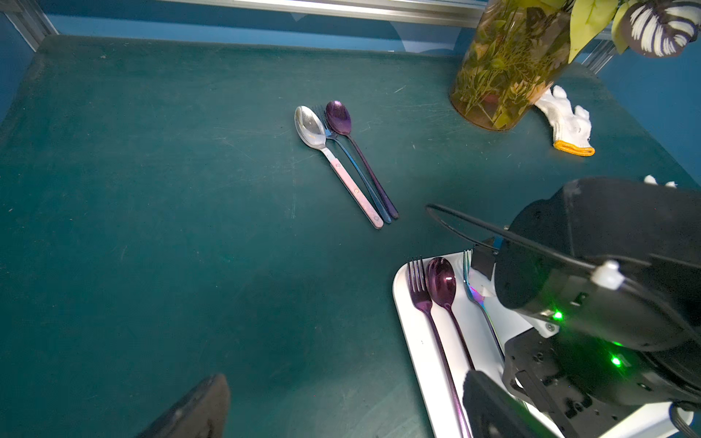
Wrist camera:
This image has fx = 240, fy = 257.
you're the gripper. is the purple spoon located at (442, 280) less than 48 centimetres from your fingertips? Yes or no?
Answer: Yes.
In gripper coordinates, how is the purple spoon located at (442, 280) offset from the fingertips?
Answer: Move 10.9 centimetres to the right, 8.2 centimetres down and 16.4 centimetres forward.
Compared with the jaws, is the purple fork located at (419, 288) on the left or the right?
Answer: Right!
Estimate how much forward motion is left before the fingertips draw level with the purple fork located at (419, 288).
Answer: Still 16.2 centimetres.
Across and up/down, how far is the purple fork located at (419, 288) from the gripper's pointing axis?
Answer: The sideways and vertical offset from the gripper's axis to the purple fork located at (419, 288) is 8.4 centimetres to the right and 9.2 centimetres down.
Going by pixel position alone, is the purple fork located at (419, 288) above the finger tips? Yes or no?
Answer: Yes.
